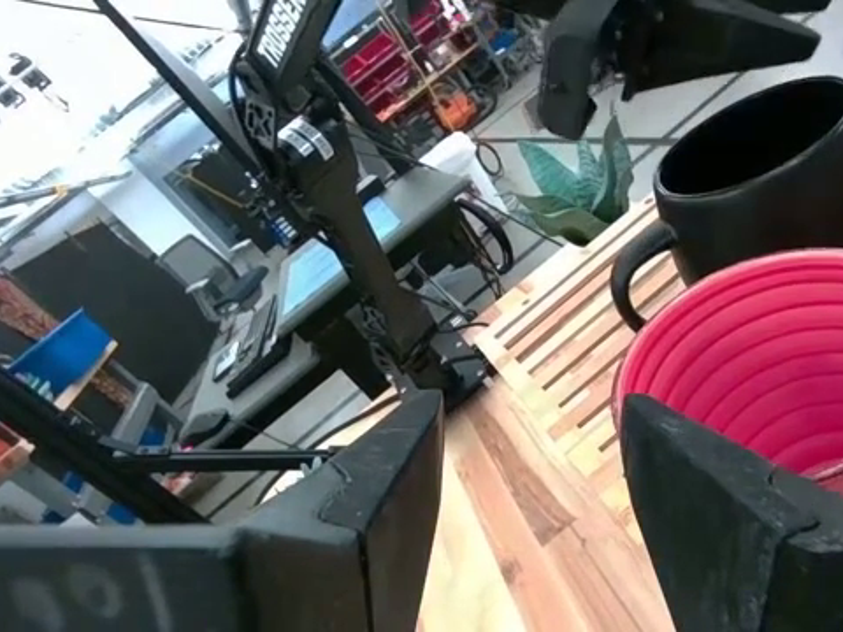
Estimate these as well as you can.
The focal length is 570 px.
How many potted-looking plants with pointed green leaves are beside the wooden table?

There is one green plant beside the table.

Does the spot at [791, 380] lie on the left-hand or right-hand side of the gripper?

right

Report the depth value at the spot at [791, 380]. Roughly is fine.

188 mm

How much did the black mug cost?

The photo can't tell its price.

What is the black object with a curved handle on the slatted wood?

It is a mug.

